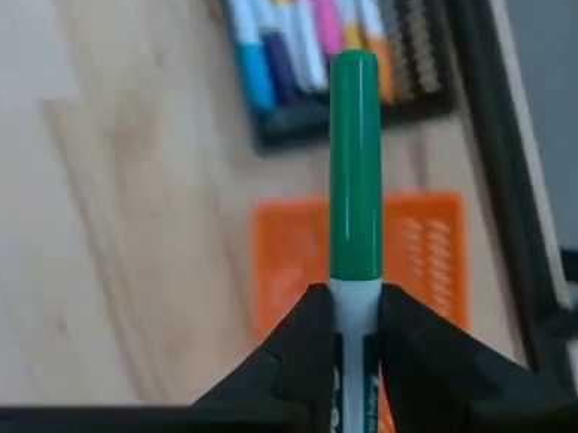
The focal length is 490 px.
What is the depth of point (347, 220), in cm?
9.7
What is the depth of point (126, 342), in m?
0.270
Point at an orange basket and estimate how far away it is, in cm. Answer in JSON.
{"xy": [423, 217], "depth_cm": 26.5}
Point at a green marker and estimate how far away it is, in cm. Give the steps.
Location: (354, 82)
Opposite edges: (330, 267), (381, 267)
Size in the image = 381 - 330 = 51 px
Physical size ≈ 1.0 cm
Depth = focal length × physical size / size in the image = 490 × 1.0 / 51 = 9.6 cm
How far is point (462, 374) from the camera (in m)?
0.066
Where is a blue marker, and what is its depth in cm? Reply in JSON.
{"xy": [251, 57], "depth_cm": 26.9}
